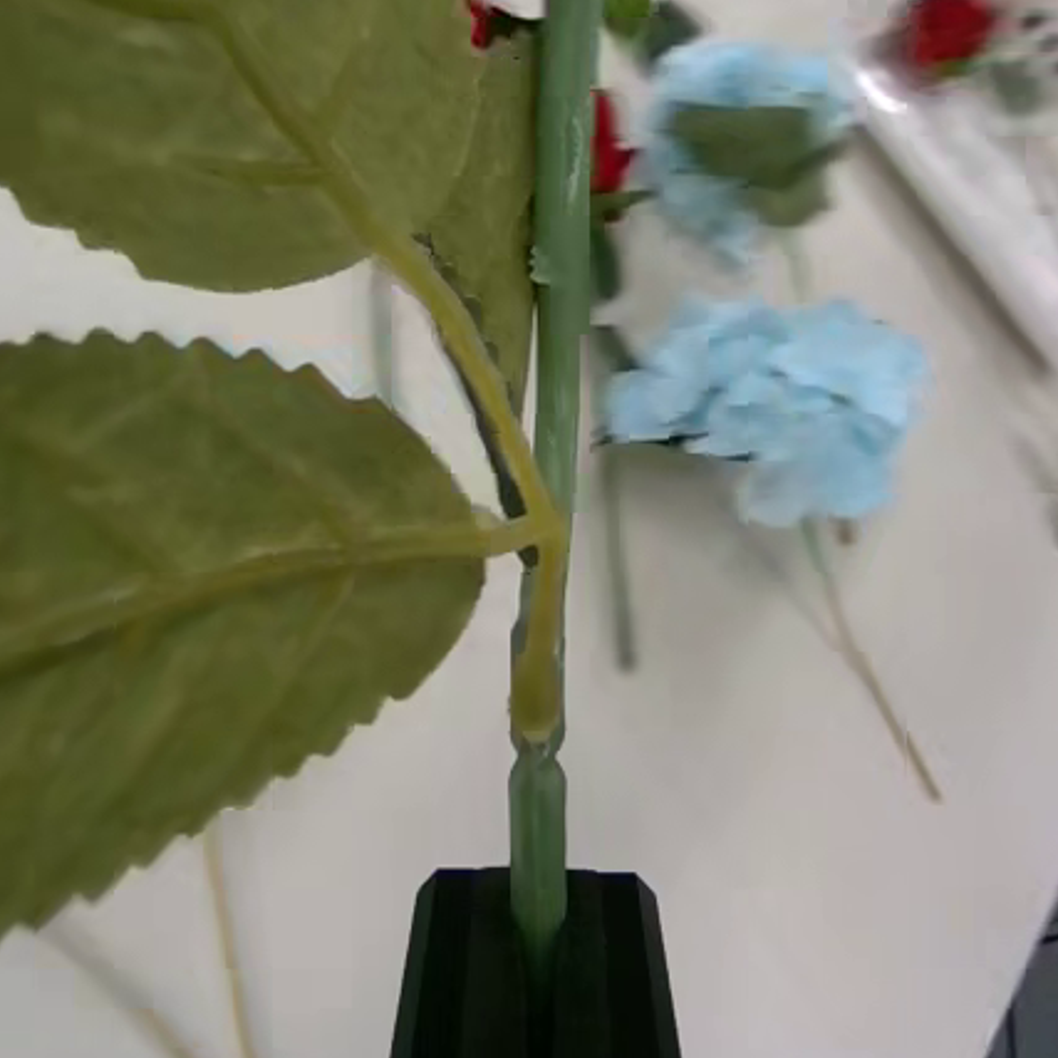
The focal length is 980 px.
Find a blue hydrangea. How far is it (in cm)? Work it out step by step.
Location: (821, 410)
Edge pixels: (608, 412), (913, 412)
Apparent size = 913 - 608 = 305 px
Physical size ≈ 14.7 cm
Depth = focal length · physical size / apparent size = 980 · 14.7 / 305 = 47.2 cm
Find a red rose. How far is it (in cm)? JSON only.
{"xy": [945, 30], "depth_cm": 76.5}
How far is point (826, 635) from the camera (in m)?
0.525
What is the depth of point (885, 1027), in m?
0.440
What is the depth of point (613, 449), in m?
0.508
